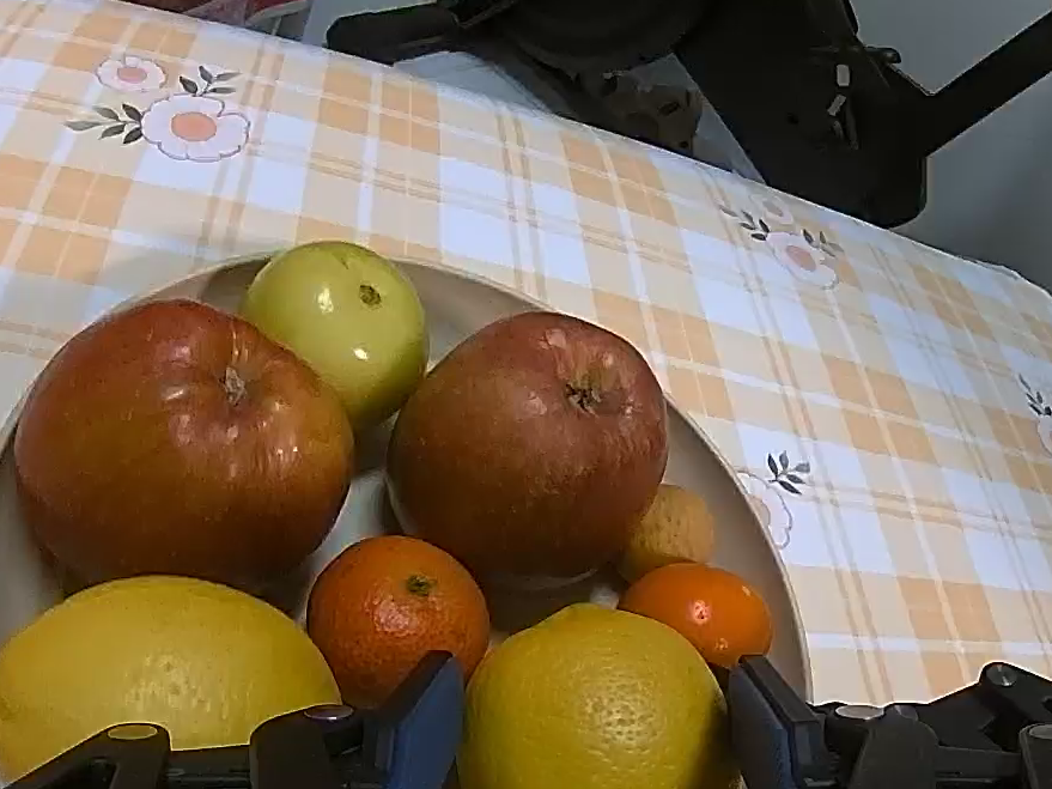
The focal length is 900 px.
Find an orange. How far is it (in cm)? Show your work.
Location: (705, 605)
Edges: (648, 572), (768, 647)
Size in the image = sqrt((768 - 648)^2 + (647 - 572)^2) = 142 px
Real size: about 3.5 cm
Depth = focal length * real size / size in the image = 900 * 3.5 / 142 = 22.2 cm
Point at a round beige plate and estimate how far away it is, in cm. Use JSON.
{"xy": [7, 583], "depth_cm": 14.8}
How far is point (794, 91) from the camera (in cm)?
110.3
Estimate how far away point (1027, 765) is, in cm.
8.5
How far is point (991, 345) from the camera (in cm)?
45.3
